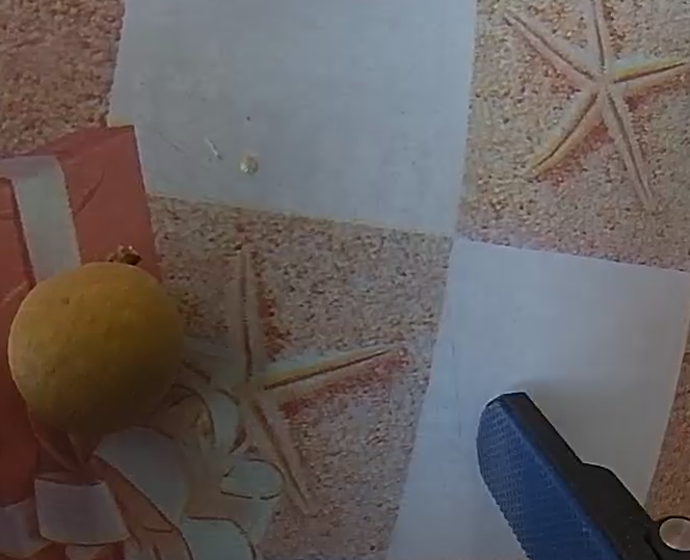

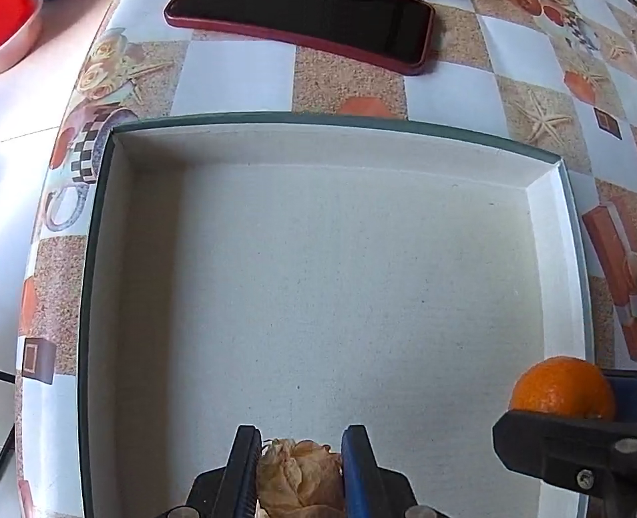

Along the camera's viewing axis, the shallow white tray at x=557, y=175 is 17 cm out.
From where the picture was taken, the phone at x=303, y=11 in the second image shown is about 21 cm away.
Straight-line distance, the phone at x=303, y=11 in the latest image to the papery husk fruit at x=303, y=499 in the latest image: 24 cm.
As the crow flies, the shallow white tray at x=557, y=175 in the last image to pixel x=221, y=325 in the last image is 17 cm.
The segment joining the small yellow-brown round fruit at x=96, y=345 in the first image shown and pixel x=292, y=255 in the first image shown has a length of 4 cm.
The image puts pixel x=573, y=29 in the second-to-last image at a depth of 13 cm.
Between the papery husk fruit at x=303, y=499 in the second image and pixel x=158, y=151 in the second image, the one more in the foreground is the papery husk fruit at x=303, y=499 in the second image.
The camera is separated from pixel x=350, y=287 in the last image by 17 cm.
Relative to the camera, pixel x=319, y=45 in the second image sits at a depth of 21 cm.
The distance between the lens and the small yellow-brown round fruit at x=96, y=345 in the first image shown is 10 cm.
